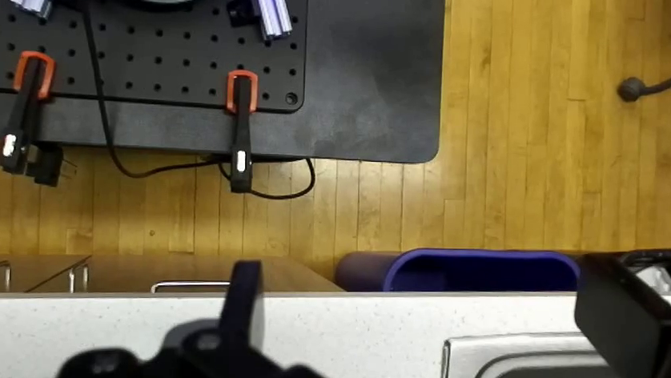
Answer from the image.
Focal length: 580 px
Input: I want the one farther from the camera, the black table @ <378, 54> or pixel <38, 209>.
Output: Pixel <38, 209>.
